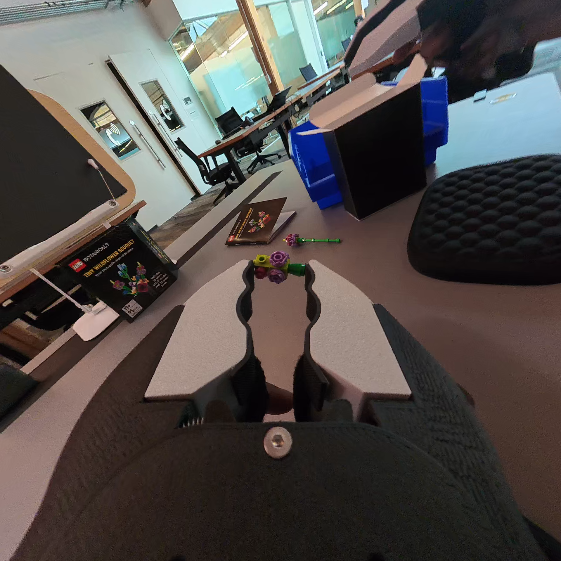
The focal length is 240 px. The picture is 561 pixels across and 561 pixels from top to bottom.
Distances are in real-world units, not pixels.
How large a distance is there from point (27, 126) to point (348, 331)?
63.1 centimetres

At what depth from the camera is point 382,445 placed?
1.92 inches

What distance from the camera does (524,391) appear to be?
0.132m

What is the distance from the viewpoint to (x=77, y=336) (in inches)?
18.59

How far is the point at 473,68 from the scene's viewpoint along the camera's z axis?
214 millimetres

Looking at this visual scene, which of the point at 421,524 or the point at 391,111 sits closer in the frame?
the point at 421,524

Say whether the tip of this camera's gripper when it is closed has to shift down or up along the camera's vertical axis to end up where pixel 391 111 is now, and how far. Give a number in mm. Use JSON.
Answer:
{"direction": "up", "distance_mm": 178}

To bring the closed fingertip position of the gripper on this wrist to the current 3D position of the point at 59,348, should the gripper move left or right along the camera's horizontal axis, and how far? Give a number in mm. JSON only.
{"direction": "left", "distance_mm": 436}

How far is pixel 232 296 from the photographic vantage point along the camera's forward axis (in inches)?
3.87

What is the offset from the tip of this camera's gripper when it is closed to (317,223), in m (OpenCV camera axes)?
(0.061, -0.083, 0.241)

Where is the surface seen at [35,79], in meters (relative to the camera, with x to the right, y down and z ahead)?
(-3.343, -2.737, 3.211)

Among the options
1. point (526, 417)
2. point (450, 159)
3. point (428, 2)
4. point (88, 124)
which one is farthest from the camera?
point (88, 124)

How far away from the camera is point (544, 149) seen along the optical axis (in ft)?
0.899

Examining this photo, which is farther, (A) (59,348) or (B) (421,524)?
(A) (59,348)

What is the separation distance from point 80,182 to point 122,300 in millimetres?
248

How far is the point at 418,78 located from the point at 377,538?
35.8 cm

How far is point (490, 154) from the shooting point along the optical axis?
313 millimetres

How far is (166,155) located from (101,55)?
154.5cm

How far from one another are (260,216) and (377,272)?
27.1cm

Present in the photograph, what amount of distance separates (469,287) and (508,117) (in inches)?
14.61

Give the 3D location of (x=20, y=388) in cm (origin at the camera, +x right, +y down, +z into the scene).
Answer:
(-40.9, 17.1, 37.1)

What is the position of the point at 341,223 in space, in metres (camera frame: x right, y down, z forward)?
(0.091, -0.084, 0.350)

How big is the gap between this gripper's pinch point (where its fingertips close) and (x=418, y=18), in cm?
20.6

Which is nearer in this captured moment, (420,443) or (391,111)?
(420,443)

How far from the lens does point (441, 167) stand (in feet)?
1.124

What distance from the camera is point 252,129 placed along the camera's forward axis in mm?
2227

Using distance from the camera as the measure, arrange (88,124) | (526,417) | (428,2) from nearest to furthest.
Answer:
1. (526,417)
2. (428,2)
3. (88,124)
